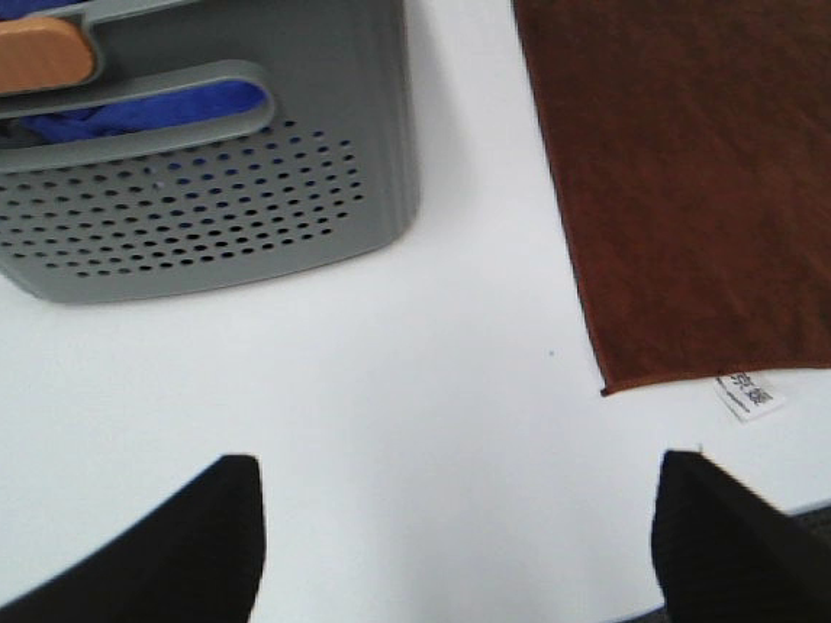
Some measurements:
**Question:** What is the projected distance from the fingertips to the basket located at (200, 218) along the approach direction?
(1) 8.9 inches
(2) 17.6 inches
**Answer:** (1)

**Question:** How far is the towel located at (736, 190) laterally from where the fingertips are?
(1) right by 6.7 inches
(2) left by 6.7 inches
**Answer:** (1)

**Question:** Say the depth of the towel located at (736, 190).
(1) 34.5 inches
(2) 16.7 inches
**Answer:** (2)

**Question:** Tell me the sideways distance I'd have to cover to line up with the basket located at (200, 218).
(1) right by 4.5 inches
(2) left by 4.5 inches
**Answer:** (2)

